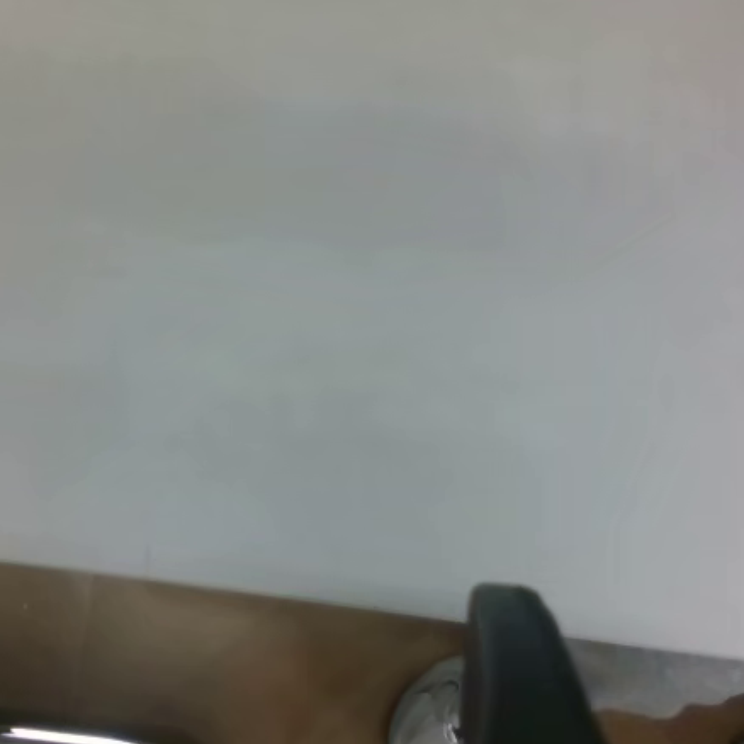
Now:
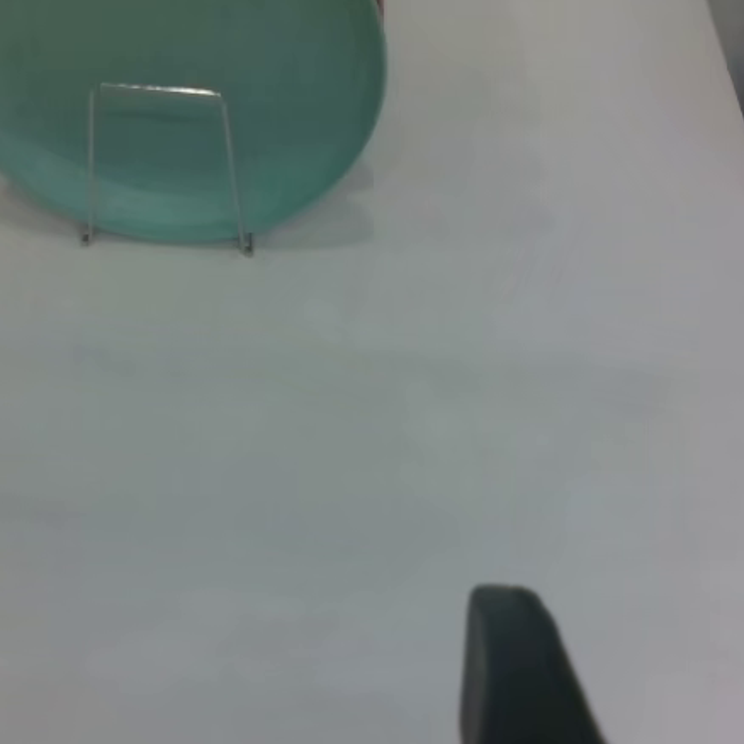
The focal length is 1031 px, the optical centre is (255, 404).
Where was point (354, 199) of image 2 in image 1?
out of view
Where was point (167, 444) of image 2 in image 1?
[232, 122]
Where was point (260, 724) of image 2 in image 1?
[310, 449]
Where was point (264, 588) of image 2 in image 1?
[328, 304]
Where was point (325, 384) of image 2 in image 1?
[426, 62]
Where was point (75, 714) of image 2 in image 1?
[116, 419]
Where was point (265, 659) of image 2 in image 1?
[322, 382]
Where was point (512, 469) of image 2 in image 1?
[631, 189]
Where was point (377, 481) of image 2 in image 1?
[472, 190]
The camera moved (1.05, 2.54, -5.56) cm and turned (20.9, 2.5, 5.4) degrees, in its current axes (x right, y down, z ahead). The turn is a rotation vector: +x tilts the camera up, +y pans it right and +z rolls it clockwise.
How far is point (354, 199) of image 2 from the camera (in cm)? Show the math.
Same point in image 1: out of view, so can't triangulate
Depth by eye ≈ 55.8 cm
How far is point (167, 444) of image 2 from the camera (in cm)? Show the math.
Same point in image 1: (232, 122)
Lens distortion: small
Without the rotation = (232, 122) rotated by (-20.9, -2.5, -5.4) degrees = (180, 510)
Disparity in y = 510 - 444 = 66 px
Pixels from centre = 510 - 404 = 106 px
Depth = (focal length × move down - pixels from centre × move ahead) / disparity = (1031 × 2.54 - 106 × (-5.56)) / 66 = (2618.74 - (-589.36)) / 66 = 3208.1 / 66 = 48.6 cm
